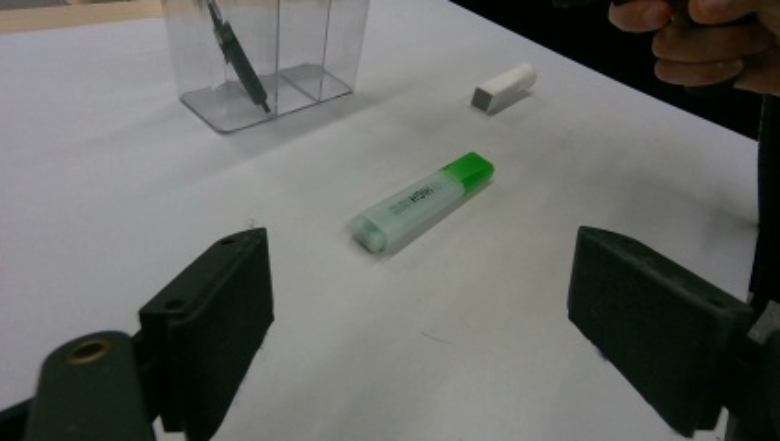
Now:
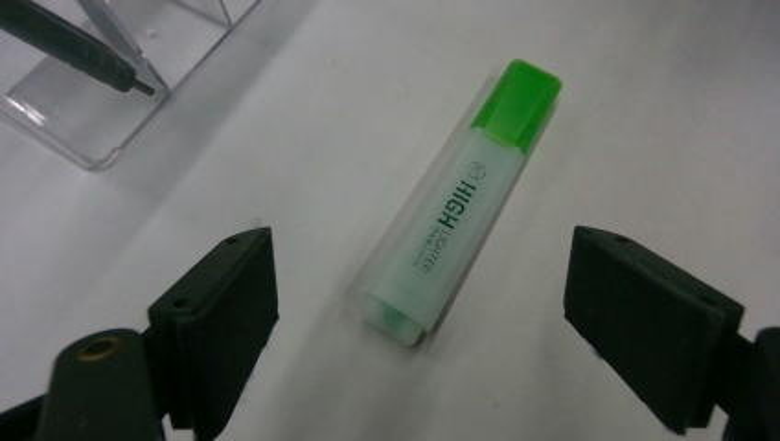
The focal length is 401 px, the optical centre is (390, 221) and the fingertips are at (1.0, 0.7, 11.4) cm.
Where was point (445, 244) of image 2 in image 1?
[409, 207]
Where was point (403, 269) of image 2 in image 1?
[383, 209]
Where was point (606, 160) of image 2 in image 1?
[515, 214]
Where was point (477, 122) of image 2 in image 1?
[441, 169]
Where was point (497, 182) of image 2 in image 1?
[446, 194]
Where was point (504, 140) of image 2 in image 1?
[455, 177]
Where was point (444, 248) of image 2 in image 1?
[407, 208]
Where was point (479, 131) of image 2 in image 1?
[442, 171]
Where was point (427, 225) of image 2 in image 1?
[401, 197]
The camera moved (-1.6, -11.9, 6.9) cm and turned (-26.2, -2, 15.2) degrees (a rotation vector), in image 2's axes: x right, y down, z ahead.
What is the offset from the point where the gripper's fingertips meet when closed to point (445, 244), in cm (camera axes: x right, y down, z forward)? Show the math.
In image 1: (409, 207)
Lens distortion: small
Corrected for the turn = (409, 207) rotated by (26.2, 2, -15.2) degrees = (395, 1)
Shift in y = 1 - 244 = -243 px
Pixels from centre = 1 - 221 = -220 px
Depth = (focal length * move down - pixels from centre * move ahead) / shift = (401 * (-11.9) - (-220) * 6.9) / (-243) = (-4771.9 - (-1518)) / (-243) = -3253.9 / (-243) = 13.4 cm
Right of the camera = (x - centre x) * depth / focal length = (445 - 390) * 13.4 / 401 = 1.8 cm
Down from the camera = (y - centre y) * depth / focal length = (244 - 221) * 13.4 / 401 = 0.8 cm
Offset = (right, down, depth) - fingertips = (1.8, 0.8, 13.4) - (1.0, 0.7, 11.4) = (0.8, 0.1, 2.0) cm
Would closing now pinch that exact spot? no
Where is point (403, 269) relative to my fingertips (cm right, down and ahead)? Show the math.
In image 1: (383, 209)
Lens distortion: small
Corrected for the turn = (383, 209) rotated by (26.2, 2, -15.2) degrees = (367, 12)
Shift in y = 12 - 269 = -257 px
Pixels from centre = 12 - 221 = -209 px
Depth = (focal length * move down - pixels from centre * move ahead) / shift = (401 * (-11.9) - (-209) * 6.9) / (-257) = (-4771.9 - (-1442.1)) / (-257) = -3329.8 / (-257) = 13.0 cm
Right of the camera = (x - centre x) * depth / focal length = (403 - 390) * 13.0 / 401 = 0.4 cm
Down from the camera = (y - centre y) * depth / focal length = (269 - 221) * 13.0 / 401 = 1.6 cm
Offset = (right, down, depth) - fingertips = (0.4, 1.6, 13.0) - (1.0, 0.7, 11.4) = (-0.6, 0.9, 1.6) cm
Would closing now pinch that exact spot? maybe
